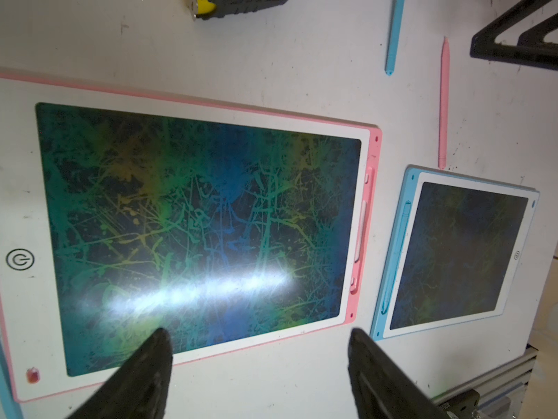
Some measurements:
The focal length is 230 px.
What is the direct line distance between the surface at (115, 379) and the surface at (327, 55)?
Approximately 22.5cm.
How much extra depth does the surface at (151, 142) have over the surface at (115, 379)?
Roughly 8.3cm farther from the camera.
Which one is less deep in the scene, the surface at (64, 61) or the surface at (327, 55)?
Looks like the surface at (64, 61).
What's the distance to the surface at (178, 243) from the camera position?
Estimated at 16.7cm.
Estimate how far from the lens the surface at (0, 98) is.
I'd estimate 11.2cm.
